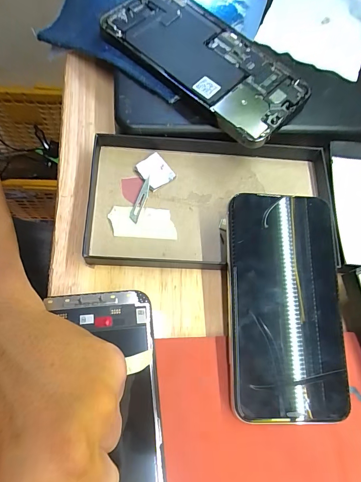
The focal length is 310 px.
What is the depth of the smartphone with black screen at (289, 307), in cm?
18.9
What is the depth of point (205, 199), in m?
0.21
